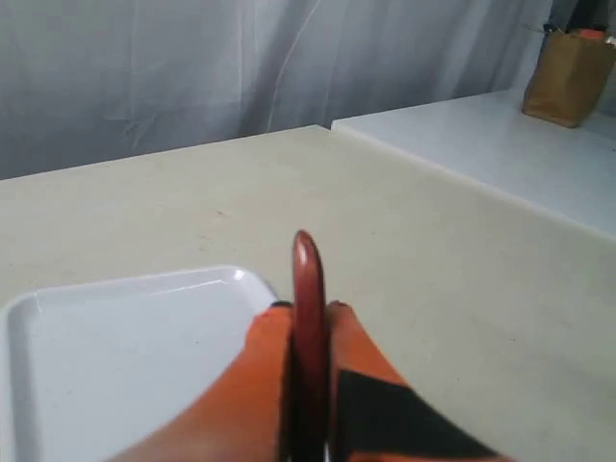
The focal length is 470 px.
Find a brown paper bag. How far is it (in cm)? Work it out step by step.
Location: (574, 67)
Edge pixels: (537, 66), (601, 92)
Size in the image = √((601 − 537)² + (92 − 66)²) = 69 px
Actual size ≈ 18.4 cm
Depth = focal length × actual size ÷ size in the image = 470 × 18.4 ÷ 69 = 125.3 cm
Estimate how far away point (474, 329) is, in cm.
43.0
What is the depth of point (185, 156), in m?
0.660
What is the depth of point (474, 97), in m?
1.482
